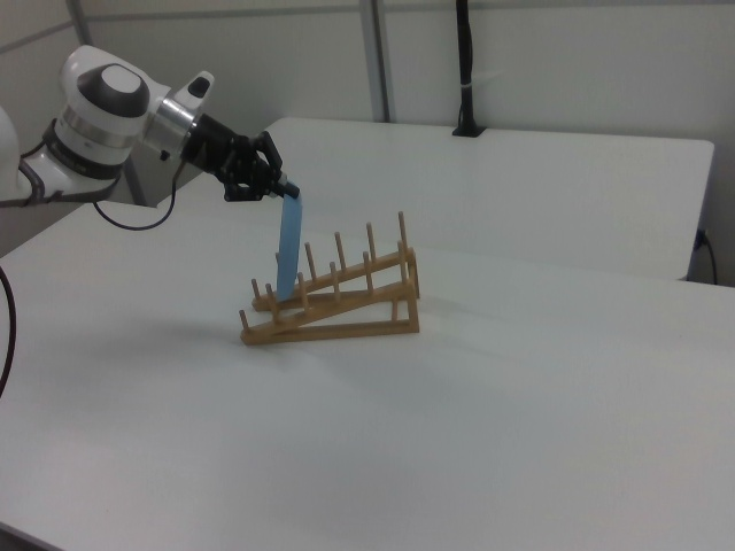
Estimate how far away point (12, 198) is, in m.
0.807
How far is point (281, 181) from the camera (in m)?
1.056
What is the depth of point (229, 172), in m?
1.038
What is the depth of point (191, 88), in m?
0.995
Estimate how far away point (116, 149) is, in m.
0.910
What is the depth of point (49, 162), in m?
0.905
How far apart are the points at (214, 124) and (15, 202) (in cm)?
29.8
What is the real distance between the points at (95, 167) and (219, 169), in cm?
19.0
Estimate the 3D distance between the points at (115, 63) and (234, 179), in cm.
22.6
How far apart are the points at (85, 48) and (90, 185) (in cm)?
19.3
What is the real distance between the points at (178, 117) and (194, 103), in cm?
3.4
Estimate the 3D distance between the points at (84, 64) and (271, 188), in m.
0.306
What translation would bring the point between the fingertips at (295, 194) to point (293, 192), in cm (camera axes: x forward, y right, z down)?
-1.4, -0.2, -0.2
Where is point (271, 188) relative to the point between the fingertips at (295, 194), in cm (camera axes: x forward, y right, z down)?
-1.2, -3.6, -0.7
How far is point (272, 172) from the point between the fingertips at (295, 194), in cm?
5.2
